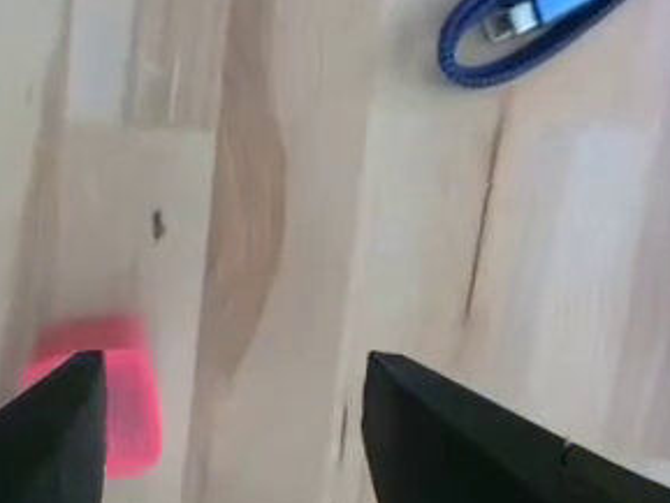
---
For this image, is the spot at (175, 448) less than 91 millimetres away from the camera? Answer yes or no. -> No
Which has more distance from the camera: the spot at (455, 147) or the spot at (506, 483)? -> The spot at (455, 147)
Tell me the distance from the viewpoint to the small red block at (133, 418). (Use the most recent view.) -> 203 millimetres
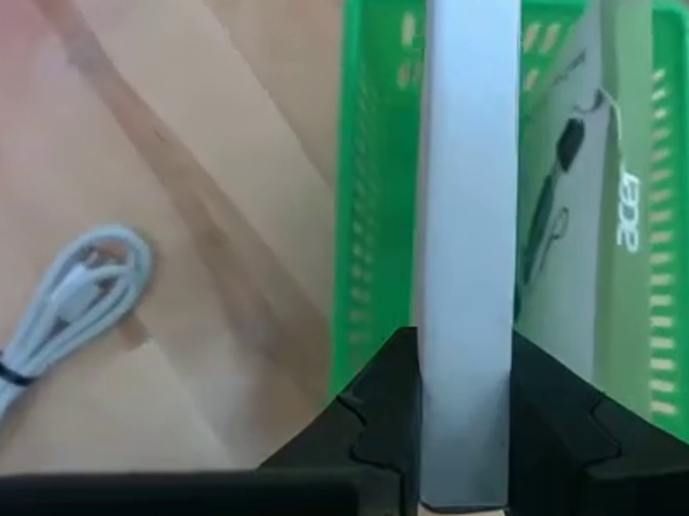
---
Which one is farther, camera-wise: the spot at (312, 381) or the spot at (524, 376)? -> The spot at (312, 381)
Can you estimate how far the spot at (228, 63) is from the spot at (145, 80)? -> 34 millimetres
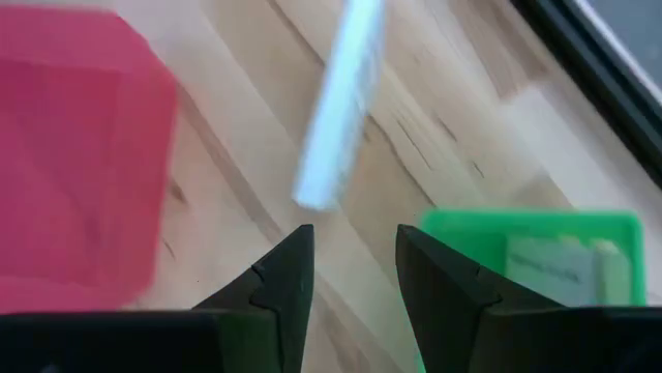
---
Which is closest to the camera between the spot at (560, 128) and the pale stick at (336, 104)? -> The pale stick at (336, 104)
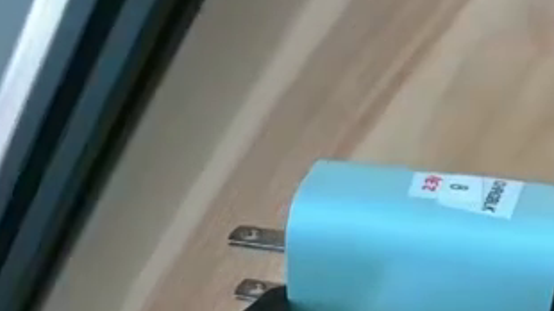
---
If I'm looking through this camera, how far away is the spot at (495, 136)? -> 134 millimetres
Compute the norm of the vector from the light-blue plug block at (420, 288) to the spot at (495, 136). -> 60 millimetres
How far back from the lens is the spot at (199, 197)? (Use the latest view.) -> 172 millimetres
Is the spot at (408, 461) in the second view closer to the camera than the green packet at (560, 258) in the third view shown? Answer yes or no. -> Yes
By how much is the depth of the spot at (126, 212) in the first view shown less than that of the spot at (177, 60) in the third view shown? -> 46 millimetres
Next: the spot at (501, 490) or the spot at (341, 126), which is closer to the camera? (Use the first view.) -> The spot at (501, 490)
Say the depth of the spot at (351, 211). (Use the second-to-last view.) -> 238 millimetres
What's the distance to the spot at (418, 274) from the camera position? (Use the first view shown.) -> 234 millimetres
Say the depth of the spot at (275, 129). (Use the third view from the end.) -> 232 millimetres
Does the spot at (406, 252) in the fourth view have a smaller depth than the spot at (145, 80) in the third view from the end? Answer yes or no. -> Yes
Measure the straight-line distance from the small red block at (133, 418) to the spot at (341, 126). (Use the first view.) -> 101 millimetres
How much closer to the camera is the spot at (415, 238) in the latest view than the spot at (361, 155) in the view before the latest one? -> 152 millimetres
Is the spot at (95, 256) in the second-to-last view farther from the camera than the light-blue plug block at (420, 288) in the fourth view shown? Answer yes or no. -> Yes
